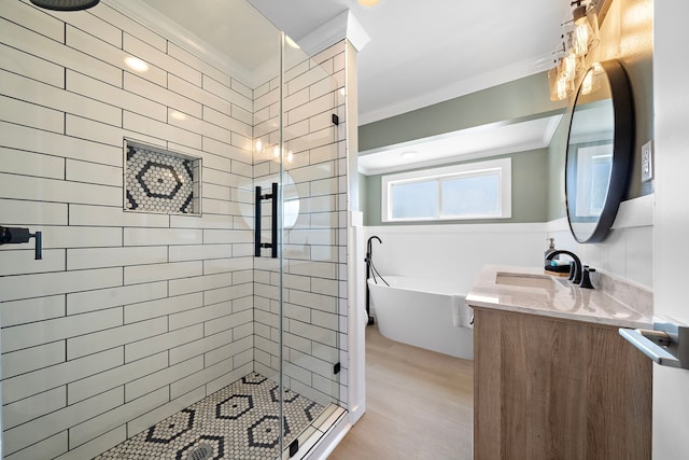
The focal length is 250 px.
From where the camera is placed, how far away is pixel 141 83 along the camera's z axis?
1469 millimetres

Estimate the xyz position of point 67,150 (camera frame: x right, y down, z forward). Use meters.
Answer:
(-1.36, -0.39, 1.22)

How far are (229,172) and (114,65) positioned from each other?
2.70 feet

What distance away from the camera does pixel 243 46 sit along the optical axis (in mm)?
1735

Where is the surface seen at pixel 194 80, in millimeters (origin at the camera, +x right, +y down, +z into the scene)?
(-1035, -1031, 1725)

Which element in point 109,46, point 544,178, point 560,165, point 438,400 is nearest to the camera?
point 109,46

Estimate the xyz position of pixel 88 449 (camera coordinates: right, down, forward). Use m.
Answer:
(-1.31, 1.12, 1.28)

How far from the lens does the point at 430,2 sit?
1331mm

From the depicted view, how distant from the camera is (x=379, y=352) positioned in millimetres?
2408

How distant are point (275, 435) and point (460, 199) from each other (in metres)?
3.07

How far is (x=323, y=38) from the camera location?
62.0 inches

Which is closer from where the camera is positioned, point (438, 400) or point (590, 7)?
point (590, 7)

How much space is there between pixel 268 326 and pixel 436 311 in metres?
1.52

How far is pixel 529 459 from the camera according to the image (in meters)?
0.92

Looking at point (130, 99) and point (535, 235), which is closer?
point (130, 99)

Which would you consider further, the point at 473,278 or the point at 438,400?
the point at 473,278

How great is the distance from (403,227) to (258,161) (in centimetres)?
220

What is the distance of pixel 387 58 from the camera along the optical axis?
174cm

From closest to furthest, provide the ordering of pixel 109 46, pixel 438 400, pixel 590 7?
pixel 590 7, pixel 109 46, pixel 438 400

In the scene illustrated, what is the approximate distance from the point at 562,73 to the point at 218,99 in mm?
2173

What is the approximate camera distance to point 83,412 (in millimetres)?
1271

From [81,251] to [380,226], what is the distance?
310 cm

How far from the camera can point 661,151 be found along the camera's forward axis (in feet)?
1.61
